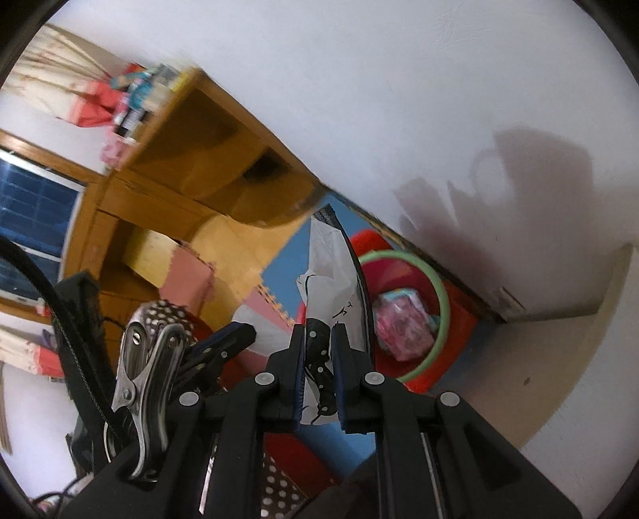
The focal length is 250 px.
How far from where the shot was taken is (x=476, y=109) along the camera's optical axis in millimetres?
125

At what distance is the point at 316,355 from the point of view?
0.114 metres

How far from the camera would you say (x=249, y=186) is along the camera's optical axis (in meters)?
1.206

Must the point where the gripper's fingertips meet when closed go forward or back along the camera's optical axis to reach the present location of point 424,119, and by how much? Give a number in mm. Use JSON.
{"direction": "forward", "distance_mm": 57}

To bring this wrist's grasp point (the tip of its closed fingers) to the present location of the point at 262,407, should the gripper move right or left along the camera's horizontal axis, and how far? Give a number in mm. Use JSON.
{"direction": "left", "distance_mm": 21}

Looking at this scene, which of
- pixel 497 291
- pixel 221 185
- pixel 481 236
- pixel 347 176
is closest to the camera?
pixel 481 236

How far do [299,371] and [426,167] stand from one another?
0.944 feet

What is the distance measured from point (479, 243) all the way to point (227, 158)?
2.858ft

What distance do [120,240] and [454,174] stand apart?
2.055 m

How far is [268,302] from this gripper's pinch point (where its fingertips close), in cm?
104.4

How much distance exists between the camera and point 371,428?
6.7 cm

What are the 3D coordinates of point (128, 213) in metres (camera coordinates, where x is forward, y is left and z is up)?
(1.076, 1.141, 0.306)

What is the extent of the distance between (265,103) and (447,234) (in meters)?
0.480

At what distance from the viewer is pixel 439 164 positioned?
0.790 feet

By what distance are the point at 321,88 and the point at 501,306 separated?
0.621m

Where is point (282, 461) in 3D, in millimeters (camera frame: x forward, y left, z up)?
(664, 146, -704)

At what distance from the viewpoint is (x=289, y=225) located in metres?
1.174

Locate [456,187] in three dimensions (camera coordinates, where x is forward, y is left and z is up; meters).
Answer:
(0.257, -0.164, 0.096)

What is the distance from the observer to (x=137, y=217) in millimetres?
1139

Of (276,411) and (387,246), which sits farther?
(387,246)

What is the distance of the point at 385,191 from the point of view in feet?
1.638

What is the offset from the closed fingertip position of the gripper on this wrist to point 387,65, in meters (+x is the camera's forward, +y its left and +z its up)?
(0.016, -0.052, 0.201)

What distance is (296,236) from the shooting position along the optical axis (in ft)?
3.729

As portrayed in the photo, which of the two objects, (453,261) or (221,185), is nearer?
(453,261)

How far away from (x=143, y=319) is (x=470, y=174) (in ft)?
3.869

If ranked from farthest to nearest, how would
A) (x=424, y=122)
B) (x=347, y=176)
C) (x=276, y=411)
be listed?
1. (x=347, y=176)
2. (x=424, y=122)
3. (x=276, y=411)

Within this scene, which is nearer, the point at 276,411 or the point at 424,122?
the point at 276,411
